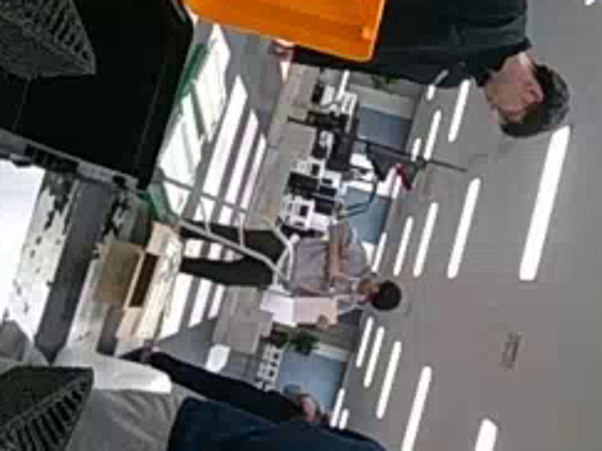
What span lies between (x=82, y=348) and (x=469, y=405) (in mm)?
3585

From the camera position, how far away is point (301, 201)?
9525 millimetres

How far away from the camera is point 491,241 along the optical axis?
574.0 centimetres

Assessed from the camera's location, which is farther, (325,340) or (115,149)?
(325,340)

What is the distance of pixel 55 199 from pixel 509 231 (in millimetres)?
4337

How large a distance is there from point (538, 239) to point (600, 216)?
0.867m

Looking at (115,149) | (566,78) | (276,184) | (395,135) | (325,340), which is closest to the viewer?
(115,149)

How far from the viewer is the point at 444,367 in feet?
19.879

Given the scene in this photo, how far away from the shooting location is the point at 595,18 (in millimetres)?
4544

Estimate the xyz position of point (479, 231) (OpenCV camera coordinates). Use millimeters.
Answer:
(2071, 71, 6292)

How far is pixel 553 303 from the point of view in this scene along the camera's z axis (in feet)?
12.543

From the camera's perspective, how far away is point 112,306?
9.930ft

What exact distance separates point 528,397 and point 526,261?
3.785ft

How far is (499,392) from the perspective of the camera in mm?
4338

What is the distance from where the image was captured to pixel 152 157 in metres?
0.524

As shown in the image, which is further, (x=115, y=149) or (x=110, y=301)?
(x=110, y=301)

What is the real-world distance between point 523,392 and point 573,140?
2023mm

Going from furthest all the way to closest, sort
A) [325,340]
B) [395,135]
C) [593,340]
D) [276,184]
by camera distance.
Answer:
[325,340]
[395,135]
[276,184]
[593,340]

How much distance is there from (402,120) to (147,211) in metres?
7.412

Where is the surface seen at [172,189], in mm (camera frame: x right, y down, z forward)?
(-698, -195, 2893)

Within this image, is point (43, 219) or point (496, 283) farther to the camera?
point (496, 283)

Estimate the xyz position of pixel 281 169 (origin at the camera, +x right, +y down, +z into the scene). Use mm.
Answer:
(-270, -750, 7223)

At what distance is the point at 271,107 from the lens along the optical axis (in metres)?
6.558
